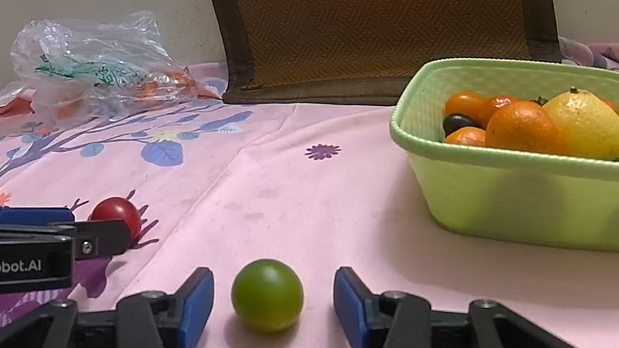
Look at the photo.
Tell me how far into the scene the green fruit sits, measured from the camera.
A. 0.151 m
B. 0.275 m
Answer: A
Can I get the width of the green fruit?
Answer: 0.028 m
